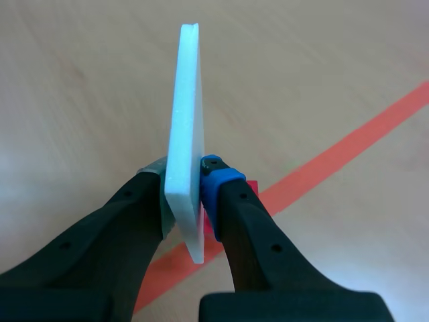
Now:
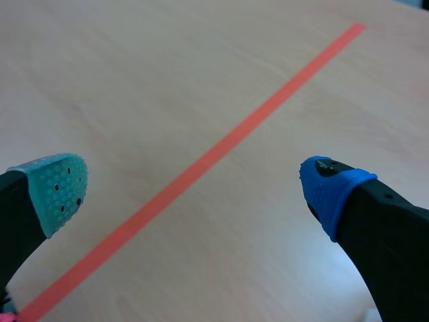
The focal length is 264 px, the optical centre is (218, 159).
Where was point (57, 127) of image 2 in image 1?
[45, 98]
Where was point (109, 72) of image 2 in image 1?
[136, 40]
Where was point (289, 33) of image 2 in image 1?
[381, 50]
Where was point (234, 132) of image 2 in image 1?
[310, 167]
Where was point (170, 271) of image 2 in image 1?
out of view
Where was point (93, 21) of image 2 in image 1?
out of view
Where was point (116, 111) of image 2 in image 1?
[138, 95]
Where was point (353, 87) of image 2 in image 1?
out of view
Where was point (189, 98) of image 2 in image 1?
[245, 101]
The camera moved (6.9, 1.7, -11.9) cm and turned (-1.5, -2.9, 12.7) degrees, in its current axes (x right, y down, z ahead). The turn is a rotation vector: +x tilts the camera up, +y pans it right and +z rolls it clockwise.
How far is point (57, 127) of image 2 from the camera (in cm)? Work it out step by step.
Match in image 1: (45, 98)
Lens distortion: small
Without the rotation = (45, 98) rotated by (1.5, 2.9, -12.7) degrees = (53, 130)
Shift in x = 53 - 57 = -4 px, too small to triangulate
Depth by eye ≈ 37.8 cm
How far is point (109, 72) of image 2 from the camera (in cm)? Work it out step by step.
Match in image 1: (136, 40)
Lens distortion: small
Without the rotation = (136, 40) rotated by (1.5, 2.9, -12.7) degrees = (125, 53)
Shift in y = 53 - 72 = -19 px
Pixels from centre = 53 - 159 = -106 px
Depth = (focal length × move down - pixels from centre × move ahead) / shift = (264 × 1.7 - (-106) × (-11.9)) / (-19) = (448.8 - 1261.4) / (-19) = -812.6 / (-19) = 42.8 cm
